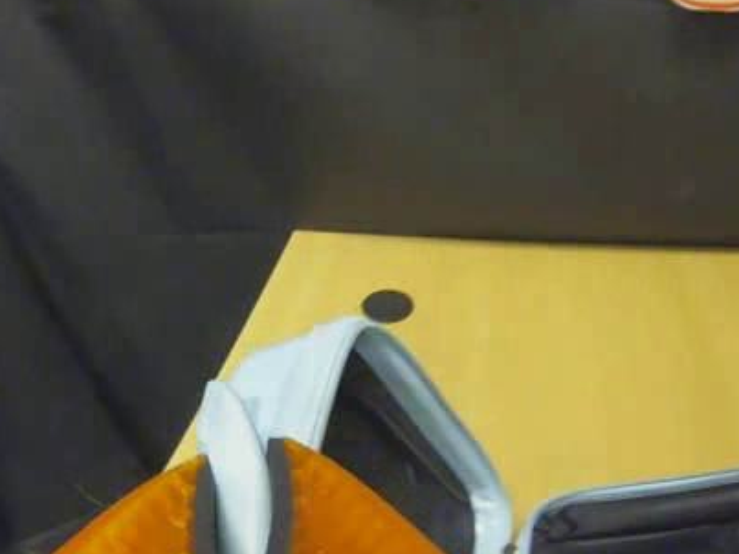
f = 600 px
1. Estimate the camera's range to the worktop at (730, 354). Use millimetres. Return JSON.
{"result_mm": 509}
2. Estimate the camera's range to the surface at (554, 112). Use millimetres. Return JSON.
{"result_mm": 521}
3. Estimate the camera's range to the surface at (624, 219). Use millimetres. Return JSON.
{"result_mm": 606}
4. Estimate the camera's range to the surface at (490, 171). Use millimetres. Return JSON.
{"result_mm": 579}
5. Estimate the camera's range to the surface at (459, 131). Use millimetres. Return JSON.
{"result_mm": 549}
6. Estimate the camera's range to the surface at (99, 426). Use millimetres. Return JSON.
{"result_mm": 826}
